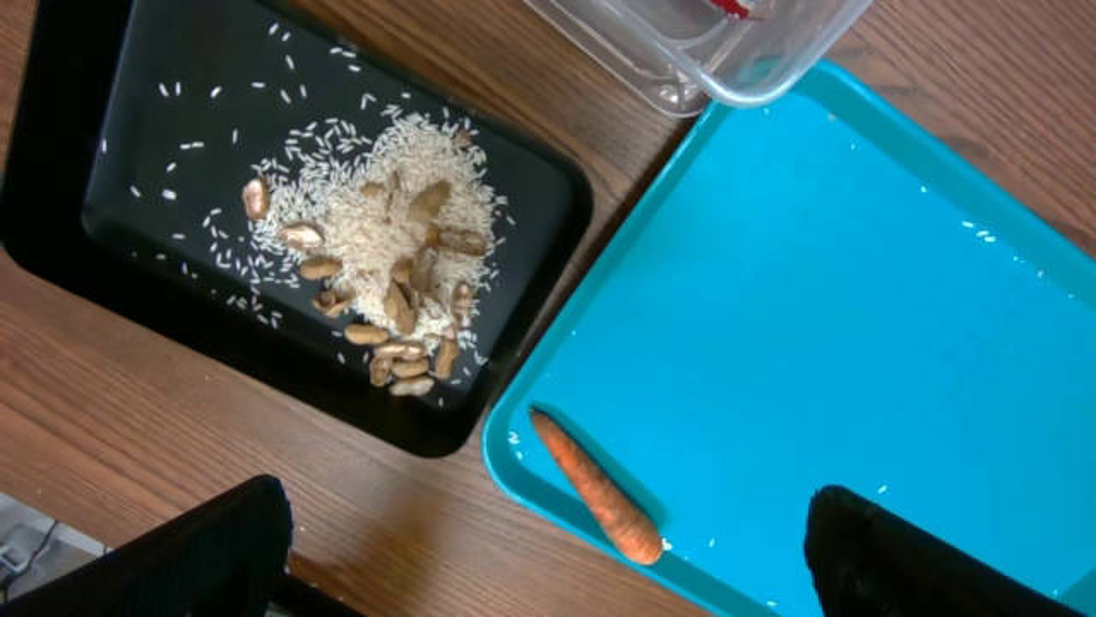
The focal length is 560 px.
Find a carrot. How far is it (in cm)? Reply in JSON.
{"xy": [629, 530], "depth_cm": 34.5}
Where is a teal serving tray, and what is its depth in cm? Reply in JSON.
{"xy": [824, 331], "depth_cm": 32.4}
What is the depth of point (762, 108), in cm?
28.8
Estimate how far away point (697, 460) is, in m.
0.354
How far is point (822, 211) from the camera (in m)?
0.302
